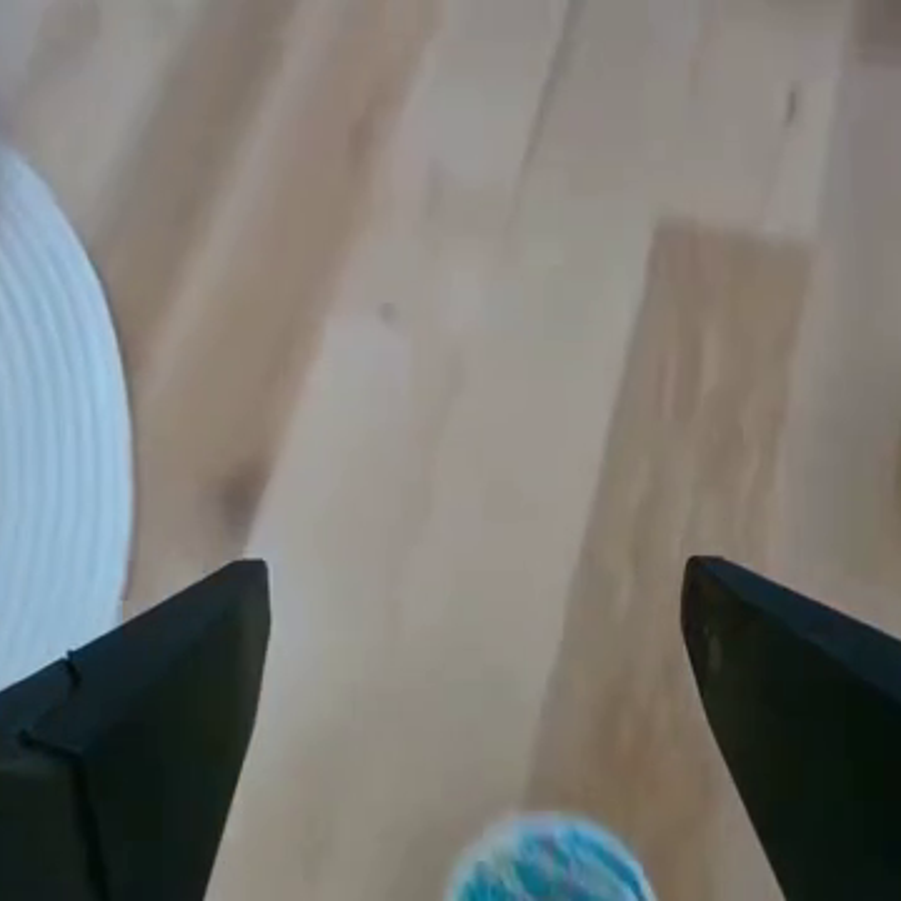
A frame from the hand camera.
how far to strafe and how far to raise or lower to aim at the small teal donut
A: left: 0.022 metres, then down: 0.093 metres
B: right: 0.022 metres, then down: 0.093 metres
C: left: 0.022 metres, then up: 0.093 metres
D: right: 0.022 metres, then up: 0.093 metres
B
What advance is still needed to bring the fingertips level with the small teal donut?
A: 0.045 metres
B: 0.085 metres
A
